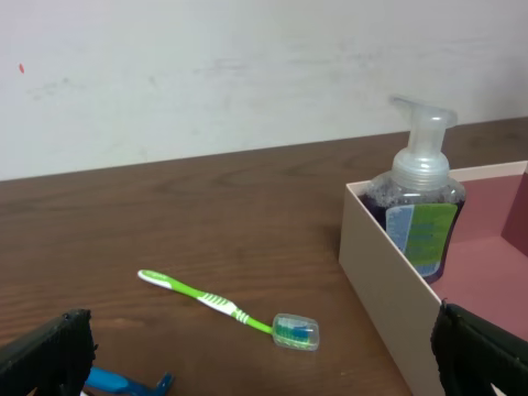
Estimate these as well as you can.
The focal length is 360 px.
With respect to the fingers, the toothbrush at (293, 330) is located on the right.
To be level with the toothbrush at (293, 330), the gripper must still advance 5.3 inches.
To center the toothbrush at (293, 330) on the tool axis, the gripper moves 1.2 inches to the right and 5.6 inches down.
